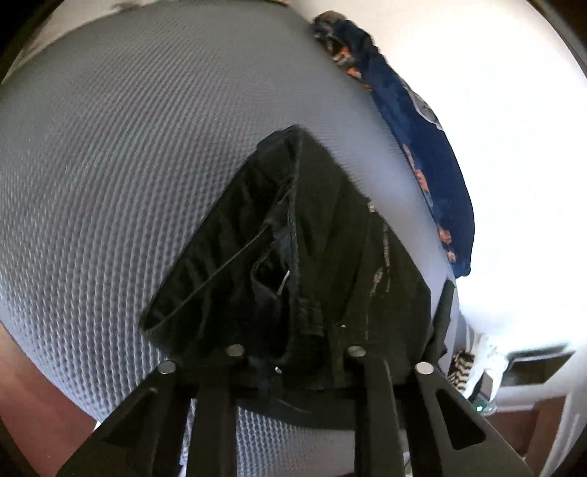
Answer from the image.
Pixel column 312, row 102: less than 20 cm from camera?
no
please estimate depth for pixel column 107, row 250
In centimetres, please.
about 11.6 cm
Distance of pixel column 422, row 177 from camera < 20 cm?
no
Estimate how far pixel column 217, row 245 lies from pixel column 107, row 250 in the physical scene. In centimetres, please.
about 8.4 cm
What's the straight distance from pixel column 167, row 250 over to pixel column 312, row 102 in centimetres?
about 27.7 cm
From this vantage point, how far off is pixel column 173, row 206 in centimetres?
about 15.3 cm
Need depth of pixel column 217, row 245 from the camera. In centimetres, please.
about 16.2 cm
